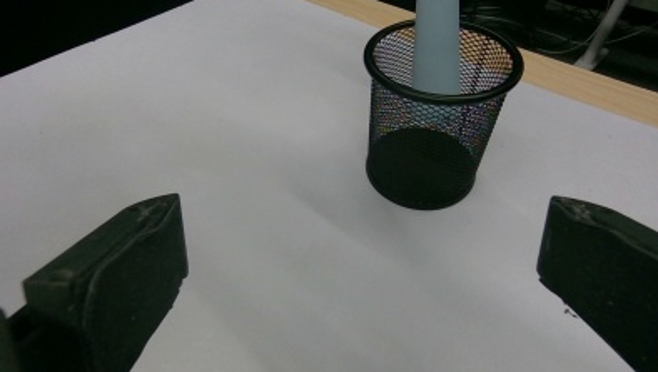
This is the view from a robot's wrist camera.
Input: Need to know how much deeper the spot at pixel 40,202 is than the spot at pixel 144,274.
Output: 0.214 metres farther.
Input: depth of the spot at pixel 124,327
Output: Estimated at 0.061 metres.
Input: What depth does the camera see the spot at pixel 406,179 at?
Output: Estimated at 0.244 metres.
Input: From where the camera stands, is the spot at pixel 613,144 or the spot at pixel 324,297 closer?
Output: The spot at pixel 324,297 is closer to the camera.
Input: Say how far the spot at pixel 406,179 is from the spot at pixel 124,327.
Output: About 0.205 metres apart.
